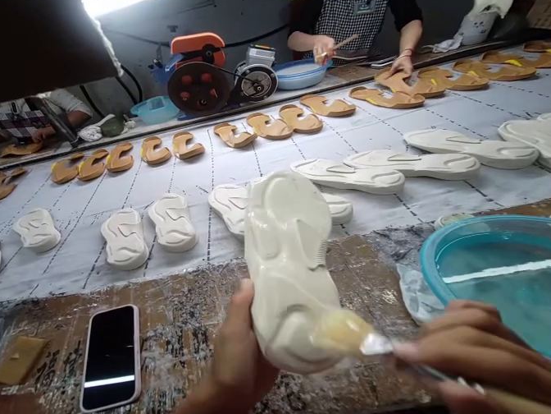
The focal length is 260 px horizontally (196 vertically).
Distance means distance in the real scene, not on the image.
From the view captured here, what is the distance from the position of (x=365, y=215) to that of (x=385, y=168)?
0.16m

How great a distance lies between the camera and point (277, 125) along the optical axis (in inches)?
35.36

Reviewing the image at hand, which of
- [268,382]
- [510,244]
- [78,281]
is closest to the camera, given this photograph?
[268,382]

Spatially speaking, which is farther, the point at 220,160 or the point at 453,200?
the point at 220,160

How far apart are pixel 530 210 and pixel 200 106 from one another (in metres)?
0.96

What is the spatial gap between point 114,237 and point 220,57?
2.720ft

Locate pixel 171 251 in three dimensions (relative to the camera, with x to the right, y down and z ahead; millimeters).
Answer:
(-214, 121, 499)

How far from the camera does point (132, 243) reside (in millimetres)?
489

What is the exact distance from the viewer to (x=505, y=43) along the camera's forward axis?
1.15m

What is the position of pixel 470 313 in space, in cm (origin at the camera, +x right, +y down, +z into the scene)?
(10.0, 7.5, 16.2)

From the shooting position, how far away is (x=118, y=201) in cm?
67.4

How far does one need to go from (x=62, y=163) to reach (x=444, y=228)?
117.2cm

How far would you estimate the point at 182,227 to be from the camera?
1.694 feet

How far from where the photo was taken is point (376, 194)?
0.60 m

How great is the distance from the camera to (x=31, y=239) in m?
0.54

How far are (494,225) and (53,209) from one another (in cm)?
100.4

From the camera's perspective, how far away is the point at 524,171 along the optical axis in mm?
620

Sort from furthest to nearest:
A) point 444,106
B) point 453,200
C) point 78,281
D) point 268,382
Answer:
point 444,106 → point 453,200 → point 78,281 → point 268,382

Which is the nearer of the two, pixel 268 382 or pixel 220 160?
pixel 268 382

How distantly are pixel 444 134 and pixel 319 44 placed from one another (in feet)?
1.96

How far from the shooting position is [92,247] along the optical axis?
53.5cm

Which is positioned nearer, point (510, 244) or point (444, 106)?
point (510, 244)

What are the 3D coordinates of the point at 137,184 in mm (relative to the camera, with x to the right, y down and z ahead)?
(-423, -91, 734)
